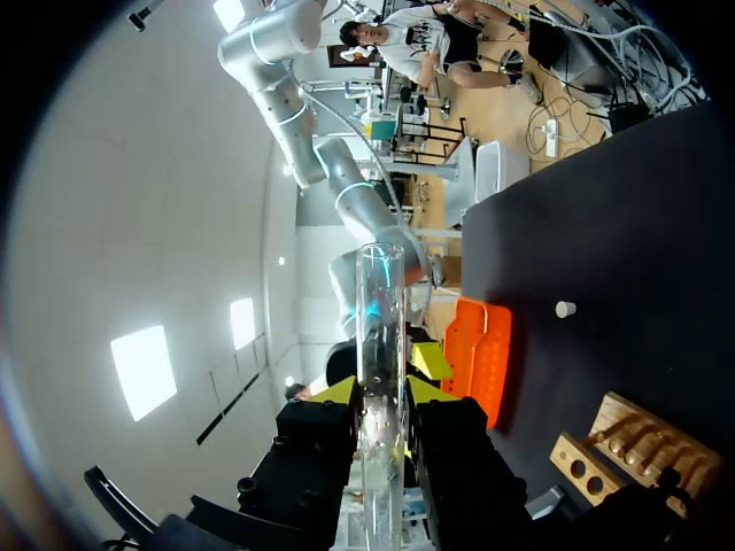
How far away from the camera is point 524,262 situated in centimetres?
37.7

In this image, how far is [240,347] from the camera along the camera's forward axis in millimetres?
2709

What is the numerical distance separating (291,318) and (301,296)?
57.7 centimetres

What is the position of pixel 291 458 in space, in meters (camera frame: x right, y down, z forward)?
(-0.029, 0.057, 0.063)

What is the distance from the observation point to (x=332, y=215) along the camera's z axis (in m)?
5.25

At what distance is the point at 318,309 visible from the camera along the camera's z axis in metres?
5.24

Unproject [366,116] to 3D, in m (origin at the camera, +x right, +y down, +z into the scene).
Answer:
(-0.208, -2.835, 3.320)

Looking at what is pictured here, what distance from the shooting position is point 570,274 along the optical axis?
263 mm

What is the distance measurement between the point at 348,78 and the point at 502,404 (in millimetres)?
4982

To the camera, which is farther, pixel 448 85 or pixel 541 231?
pixel 448 85

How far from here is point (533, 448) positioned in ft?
0.94

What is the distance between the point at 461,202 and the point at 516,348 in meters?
2.06

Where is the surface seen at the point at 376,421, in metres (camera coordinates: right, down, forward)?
(-0.002, 0.063, 0.103)

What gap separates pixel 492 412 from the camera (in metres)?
0.41

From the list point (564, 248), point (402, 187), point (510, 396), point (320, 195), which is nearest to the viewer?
point (564, 248)

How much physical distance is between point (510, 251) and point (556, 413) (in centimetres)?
30.5

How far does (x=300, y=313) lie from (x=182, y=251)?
367.2 centimetres

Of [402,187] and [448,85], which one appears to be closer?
[448,85]

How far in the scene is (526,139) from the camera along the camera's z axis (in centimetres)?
117.3

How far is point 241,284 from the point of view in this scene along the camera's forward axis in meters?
2.91

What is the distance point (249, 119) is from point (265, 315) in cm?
303.6

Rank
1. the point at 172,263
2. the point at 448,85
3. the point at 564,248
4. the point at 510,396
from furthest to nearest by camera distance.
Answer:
the point at 448,85, the point at 172,263, the point at 510,396, the point at 564,248

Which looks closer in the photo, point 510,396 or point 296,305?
point 510,396
